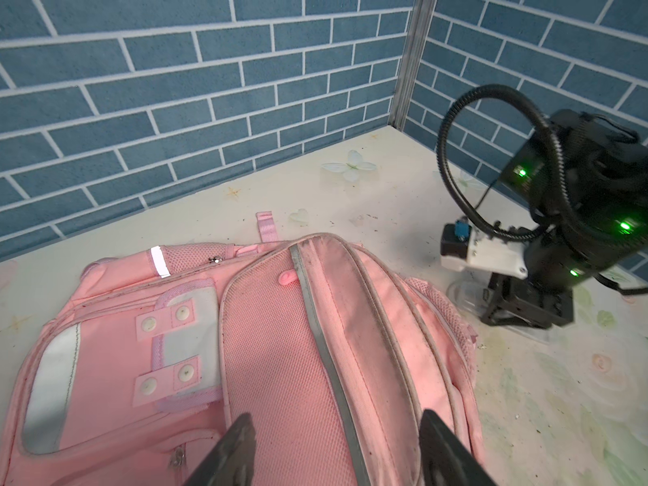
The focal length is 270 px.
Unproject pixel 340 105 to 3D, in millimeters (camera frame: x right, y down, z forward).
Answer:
(40, -291, 649)

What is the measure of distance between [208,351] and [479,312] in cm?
35.6

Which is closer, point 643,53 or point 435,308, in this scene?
point 435,308

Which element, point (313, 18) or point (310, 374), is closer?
point (310, 374)

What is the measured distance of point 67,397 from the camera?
0.25m

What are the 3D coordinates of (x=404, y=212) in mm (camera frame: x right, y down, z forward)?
(153, -51, 512)

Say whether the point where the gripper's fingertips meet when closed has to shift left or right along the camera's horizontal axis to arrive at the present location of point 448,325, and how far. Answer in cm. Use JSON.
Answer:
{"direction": "right", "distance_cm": 13.0}

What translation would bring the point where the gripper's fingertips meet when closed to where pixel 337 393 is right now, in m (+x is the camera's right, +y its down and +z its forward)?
(0.008, 0.054, 0.119)

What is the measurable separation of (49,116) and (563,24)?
77.2 cm

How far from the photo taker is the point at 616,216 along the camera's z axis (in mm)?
199

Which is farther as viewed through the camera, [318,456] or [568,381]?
[568,381]

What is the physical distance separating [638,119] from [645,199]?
15.42 inches

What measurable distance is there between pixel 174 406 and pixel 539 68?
0.73 m

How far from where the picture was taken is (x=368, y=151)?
2.120 ft

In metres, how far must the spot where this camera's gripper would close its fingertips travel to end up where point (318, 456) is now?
0.13

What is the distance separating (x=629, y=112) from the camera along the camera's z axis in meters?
0.43

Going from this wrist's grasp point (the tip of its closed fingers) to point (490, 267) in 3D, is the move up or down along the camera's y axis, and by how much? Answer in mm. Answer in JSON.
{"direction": "up", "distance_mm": 33}

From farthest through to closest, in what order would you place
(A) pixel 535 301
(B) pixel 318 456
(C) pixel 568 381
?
(C) pixel 568 381
(A) pixel 535 301
(B) pixel 318 456

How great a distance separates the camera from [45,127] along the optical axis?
38.0cm

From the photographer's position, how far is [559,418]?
287mm

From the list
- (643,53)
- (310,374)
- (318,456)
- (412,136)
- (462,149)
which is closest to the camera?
(318,456)

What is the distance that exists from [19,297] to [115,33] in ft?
1.11

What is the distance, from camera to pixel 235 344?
0.840 ft

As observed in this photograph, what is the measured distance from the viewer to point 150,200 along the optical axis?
50.9 cm

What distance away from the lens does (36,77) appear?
1.153 feet

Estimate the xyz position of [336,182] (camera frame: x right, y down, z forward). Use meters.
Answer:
(0.026, -0.112, 0.560)

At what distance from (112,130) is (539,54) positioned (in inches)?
28.20
